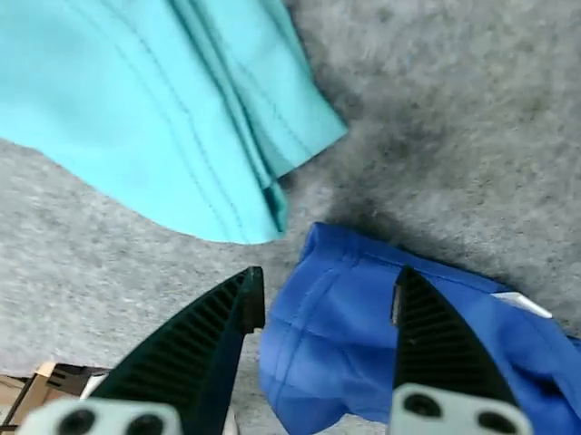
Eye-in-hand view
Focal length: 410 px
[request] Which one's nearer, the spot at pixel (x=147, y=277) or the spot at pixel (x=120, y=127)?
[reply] the spot at pixel (x=120, y=127)
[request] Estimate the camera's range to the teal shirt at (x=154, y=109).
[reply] about 104 mm
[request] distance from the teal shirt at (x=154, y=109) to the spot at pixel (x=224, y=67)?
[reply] about 20 mm
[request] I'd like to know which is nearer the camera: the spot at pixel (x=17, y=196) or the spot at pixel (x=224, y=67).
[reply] the spot at pixel (x=224, y=67)
